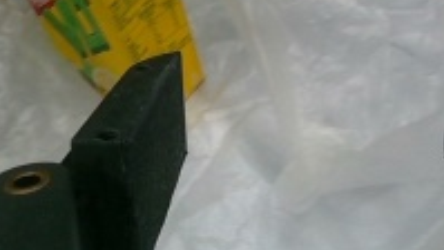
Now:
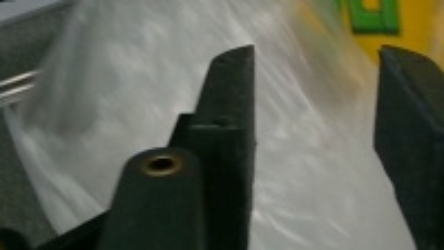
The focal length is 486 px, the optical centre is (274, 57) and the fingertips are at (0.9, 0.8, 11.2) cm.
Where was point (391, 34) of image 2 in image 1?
[107, 49]
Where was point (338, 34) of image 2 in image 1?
[87, 56]
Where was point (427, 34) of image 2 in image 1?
[123, 45]
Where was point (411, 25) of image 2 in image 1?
[112, 40]
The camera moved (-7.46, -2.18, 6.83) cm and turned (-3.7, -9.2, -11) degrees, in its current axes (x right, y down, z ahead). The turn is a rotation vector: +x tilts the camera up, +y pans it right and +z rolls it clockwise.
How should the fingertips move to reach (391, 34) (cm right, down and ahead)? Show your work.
Same point in image 1: (107, 49)
Lens distortion: small
Corrected for the turn = (107, 49) rotated by (3.7, 9.2, 11) degrees = (197, -5)
Shift in x = 197 - 391 = -194 px
Pixels from centre = 197 - 274 = -77 px
Depth = (focal length * move right - pixels from centre * move ahead) / shift = (486 * (-7.46) - (-77) * 6.83) / (-194) = (-3625.56 - (-525.91)) / (-194) = -3099.65 / (-194) = 16.0 cm
Right of the camera = (x - centre x) * depth / focal length = (391 - 274) * 16.0 / 486 = 3.9 cm
Down from the camera = (y - centre y) * depth / focal length = (34 - 57) * 16.0 / 486 = -0.8 cm
Offset = (right, down, depth) - fingertips = (3.9, -0.8, 16.0) - (0.9, 0.8, 11.2) = (3.0, -1.6, 4.8) cm
Between the fingers? no
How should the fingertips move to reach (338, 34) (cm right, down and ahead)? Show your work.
Same point in image 1: (87, 56)
Lens distortion: small
Corrected for the turn = (87, 56) rotated by (3.7, 9.2, 11) degrees = (177, -1)
Shift in x = 177 - 338 = -161 px
Pixels from centre = 177 - 274 = -97 px
Depth = (focal length * move right - pixels from centre * move ahead) / shift = (486 * (-7.46) - (-97) * 6.83) / (-161) = (-3625.56 - (-662.51)) / (-161) = -2963.05 / (-161) = 18.4 cm
Right of the camera = (x - centre x) * depth / focal length = (338 - 274) * 18.4 / 486 = 2.4 cm
Down from the camera = (y - centre y) * depth / focal length = (34 - 57) * 18.4 / 486 = -0.9 cm
Offset = (right, down, depth) - fingertips = (2.4, -0.9, 18.4) - (0.9, 0.8, 11.2) = (1.5, -1.7, 7.2) cm
Between the fingers? no
